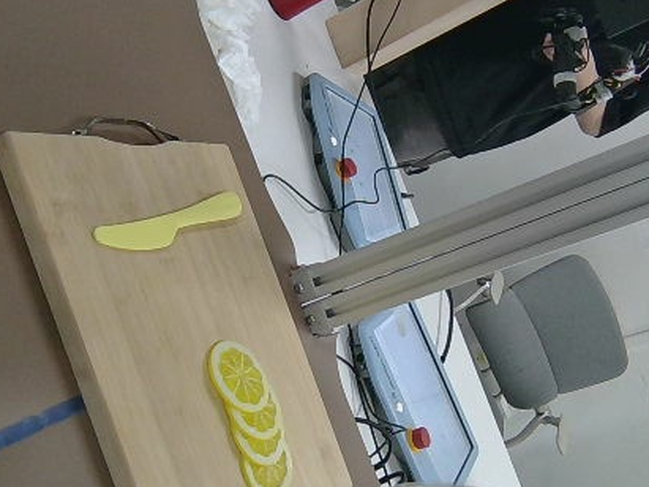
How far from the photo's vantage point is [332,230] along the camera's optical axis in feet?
3.440

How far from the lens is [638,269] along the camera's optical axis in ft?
7.745

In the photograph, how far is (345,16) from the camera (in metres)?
1.316

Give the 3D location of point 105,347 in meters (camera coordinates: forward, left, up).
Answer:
(0.460, 0.137, -0.065)

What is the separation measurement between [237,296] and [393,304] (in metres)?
0.147

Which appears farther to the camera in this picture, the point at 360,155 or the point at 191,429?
the point at 360,155

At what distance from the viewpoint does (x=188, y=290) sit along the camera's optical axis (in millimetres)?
547

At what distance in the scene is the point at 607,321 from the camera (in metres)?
2.244

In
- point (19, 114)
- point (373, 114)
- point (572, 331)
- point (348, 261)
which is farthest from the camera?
point (572, 331)

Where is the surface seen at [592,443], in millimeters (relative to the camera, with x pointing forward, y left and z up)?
(2509, -952, -708)

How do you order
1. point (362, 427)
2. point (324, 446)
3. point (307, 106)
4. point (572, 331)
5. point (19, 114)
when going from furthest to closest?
point (572, 331) > point (307, 106) > point (362, 427) > point (324, 446) > point (19, 114)

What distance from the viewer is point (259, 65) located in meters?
1.048

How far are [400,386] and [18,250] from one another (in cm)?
65.4

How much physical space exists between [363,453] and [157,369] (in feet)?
0.953

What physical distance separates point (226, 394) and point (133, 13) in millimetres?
342

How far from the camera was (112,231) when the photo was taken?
49.9cm

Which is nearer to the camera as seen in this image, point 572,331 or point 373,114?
point 373,114

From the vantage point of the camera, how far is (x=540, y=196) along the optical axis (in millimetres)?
591

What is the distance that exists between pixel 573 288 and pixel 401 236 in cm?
175.3

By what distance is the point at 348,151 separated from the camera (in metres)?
1.131

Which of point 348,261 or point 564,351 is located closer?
point 348,261

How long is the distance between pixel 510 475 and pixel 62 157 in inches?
43.74

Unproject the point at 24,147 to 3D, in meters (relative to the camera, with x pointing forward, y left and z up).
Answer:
(0.465, 0.185, 0.058)
